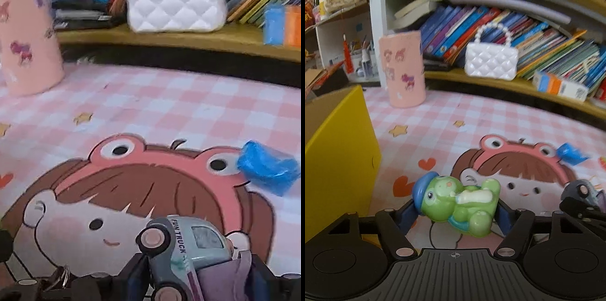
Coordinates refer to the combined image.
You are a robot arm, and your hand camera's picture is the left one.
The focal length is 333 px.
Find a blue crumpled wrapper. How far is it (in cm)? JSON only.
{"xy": [269, 165], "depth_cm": 21.5}
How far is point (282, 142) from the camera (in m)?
0.28
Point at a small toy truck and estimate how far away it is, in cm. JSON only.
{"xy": [189, 274], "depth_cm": 11.7}
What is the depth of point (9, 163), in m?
0.28
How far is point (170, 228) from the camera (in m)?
0.13
